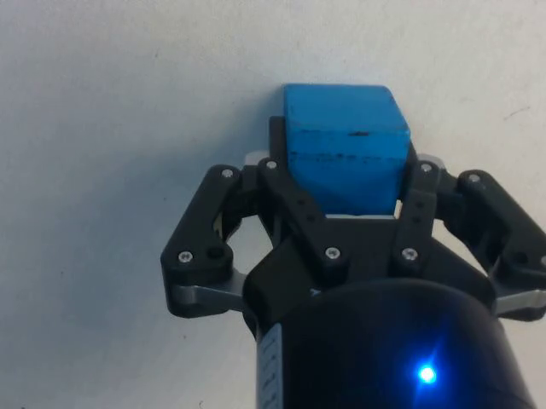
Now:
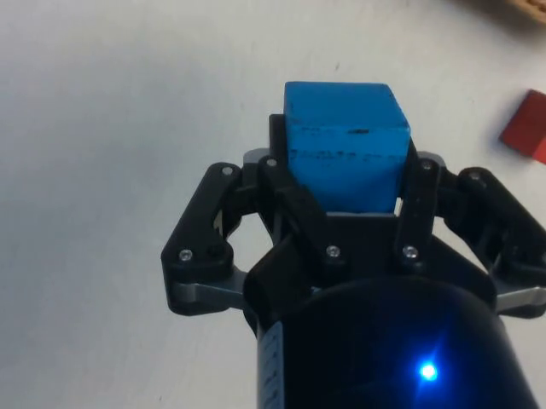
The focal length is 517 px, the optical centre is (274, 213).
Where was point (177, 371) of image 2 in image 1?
[229, 373]
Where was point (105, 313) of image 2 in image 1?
[140, 285]
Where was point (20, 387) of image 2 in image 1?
[15, 361]
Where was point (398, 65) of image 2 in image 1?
out of view
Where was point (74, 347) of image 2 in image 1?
[92, 323]
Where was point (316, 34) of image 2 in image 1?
out of view
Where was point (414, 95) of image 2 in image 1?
out of view
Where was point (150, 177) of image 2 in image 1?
[238, 91]
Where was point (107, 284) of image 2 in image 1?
[149, 246]
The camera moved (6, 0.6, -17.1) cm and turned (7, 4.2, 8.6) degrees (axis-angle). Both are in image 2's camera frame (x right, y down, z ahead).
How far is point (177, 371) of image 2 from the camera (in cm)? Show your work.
In image 1: (229, 373)
Lens distortion: small
Without the rotation = (229, 373) rotated by (-7, -4.2, -8.6) degrees = (218, 455)
Shift in y = 455 − 371 = 84 px
Pixels from centre = 455 − 213 = 242 px
Depth = (focal length × move down − pixels from centre × move ahead) ÷ shift = (517 × 0.6 − 242 × (-17.1)) ÷ 84 = (310.2 − (-4138.2)) ÷ 84 = 4448.4 ÷ 84 = 53.0 cm
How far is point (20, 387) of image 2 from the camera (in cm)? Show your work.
In image 1: (15, 361)
Lens distortion: small
Without the rotation = (15, 361) rotated by (-7, -4.2, -8.6) degrees = (-16, 484)
Shift in y = 484 − 387 = 97 px
Pixels from centre = 484 − 213 = 271 px
Depth = (focal length × move down − pixels from centre × move ahead) ÷ shift = (517 × 0.6 − 271 × (-17.1)) ÷ 97 = (310.2 − (-4634.1)) ÷ 97 = 4944.3 ÷ 97 = 51.0 cm
